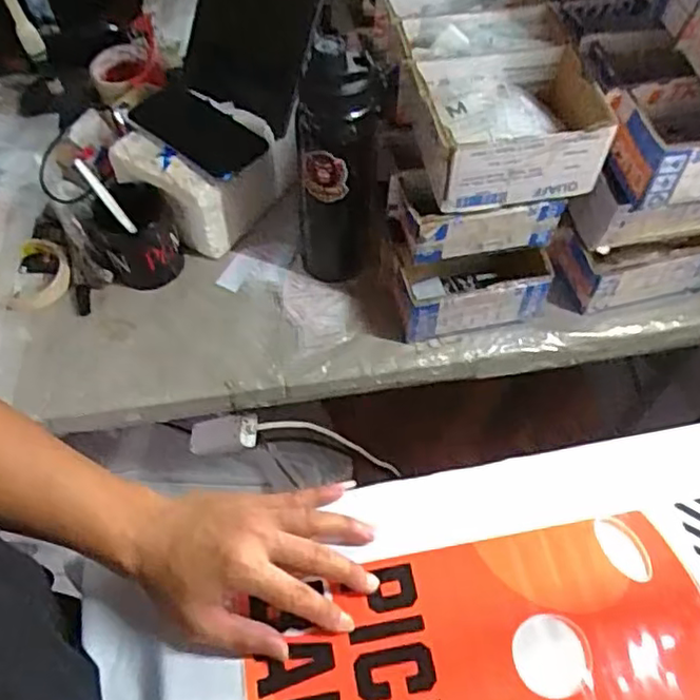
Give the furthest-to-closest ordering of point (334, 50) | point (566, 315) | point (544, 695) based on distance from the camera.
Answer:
point (566, 315) > point (334, 50) > point (544, 695)

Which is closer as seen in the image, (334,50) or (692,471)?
(692,471)

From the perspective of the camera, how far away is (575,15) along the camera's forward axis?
698 millimetres

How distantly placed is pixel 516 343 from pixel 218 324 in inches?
13.37

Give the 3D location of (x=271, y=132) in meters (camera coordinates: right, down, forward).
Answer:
(-0.091, -0.252, 0.764)

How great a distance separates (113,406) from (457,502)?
390 mm

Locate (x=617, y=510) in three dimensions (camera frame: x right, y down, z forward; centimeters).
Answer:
(20.2, 12.1, 49.9)

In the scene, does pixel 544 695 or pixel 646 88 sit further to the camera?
pixel 646 88

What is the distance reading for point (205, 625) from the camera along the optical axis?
428 mm

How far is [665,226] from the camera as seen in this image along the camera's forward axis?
0.687 m

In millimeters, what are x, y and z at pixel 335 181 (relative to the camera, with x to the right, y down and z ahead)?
(-14, -166, 653)

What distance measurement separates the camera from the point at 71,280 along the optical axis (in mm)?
799

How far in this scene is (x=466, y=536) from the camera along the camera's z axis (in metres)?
0.490

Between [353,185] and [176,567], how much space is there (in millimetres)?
491

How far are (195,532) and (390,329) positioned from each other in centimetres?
37.6

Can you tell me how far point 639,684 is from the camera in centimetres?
43.3

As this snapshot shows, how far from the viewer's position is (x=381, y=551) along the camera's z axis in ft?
1.596

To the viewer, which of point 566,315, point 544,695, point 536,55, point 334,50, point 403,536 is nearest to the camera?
point 544,695

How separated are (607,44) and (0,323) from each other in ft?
2.340

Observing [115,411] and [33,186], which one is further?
[33,186]

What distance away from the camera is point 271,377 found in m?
0.715

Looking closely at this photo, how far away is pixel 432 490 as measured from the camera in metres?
0.514

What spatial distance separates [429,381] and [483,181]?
0.239 meters
